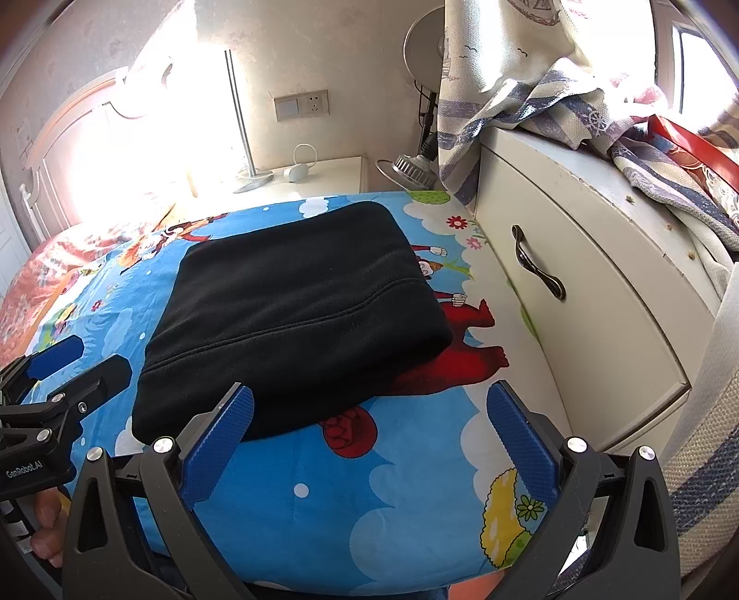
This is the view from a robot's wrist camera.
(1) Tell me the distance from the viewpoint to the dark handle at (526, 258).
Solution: approximately 26.7 centimetres
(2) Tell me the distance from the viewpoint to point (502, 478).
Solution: approximately 18.5 centimetres
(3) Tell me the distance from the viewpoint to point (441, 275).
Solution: approximately 35.7 centimetres
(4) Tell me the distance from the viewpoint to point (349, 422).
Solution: approximately 23.3 centimetres
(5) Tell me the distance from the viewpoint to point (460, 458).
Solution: approximately 20.3 centimetres
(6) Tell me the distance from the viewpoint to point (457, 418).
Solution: approximately 22.9 centimetres
